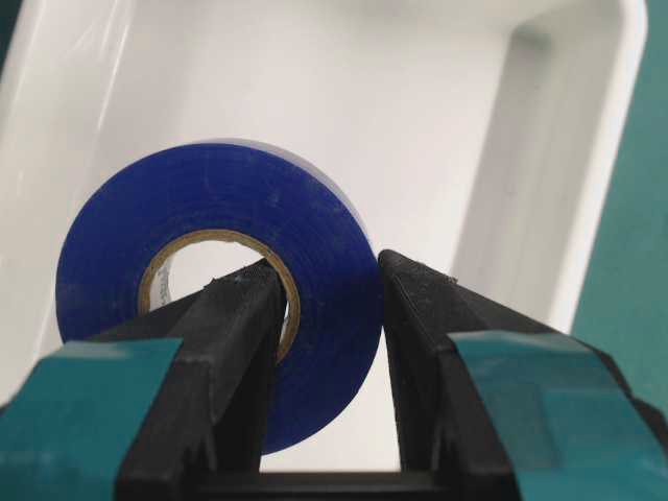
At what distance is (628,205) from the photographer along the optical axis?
0.285 m

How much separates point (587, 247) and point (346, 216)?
0.469ft

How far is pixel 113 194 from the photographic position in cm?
13.8

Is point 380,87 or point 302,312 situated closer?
point 302,312

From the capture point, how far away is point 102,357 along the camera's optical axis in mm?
91

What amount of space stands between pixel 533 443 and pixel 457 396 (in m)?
0.012

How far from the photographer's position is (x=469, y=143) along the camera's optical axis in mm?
288

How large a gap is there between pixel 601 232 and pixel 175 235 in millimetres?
209

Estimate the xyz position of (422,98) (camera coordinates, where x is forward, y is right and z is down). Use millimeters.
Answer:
(289, 42, -64)

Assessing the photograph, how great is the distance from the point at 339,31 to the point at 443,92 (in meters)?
0.052

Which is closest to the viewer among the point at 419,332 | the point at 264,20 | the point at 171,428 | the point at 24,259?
the point at 171,428

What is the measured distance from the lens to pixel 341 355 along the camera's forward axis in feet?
0.474

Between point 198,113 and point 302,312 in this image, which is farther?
point 198,113

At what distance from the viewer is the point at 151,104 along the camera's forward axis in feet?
0.956

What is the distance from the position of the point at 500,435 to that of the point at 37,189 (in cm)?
24.2

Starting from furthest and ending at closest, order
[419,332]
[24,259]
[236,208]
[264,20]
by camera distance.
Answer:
[264,20]
[24,259]
[236,208]
[419,332]

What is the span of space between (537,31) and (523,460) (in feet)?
0.820

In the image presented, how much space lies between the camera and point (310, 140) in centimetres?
28.9

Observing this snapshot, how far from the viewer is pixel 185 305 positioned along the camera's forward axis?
4.73 inches

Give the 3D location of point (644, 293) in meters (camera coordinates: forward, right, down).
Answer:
(0.284, 0.137, 0.021)

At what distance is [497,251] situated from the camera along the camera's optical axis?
0.285 metres

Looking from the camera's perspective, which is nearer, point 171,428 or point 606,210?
point 171,428

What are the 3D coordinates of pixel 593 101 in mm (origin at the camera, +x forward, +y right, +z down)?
(254, 103, -55)
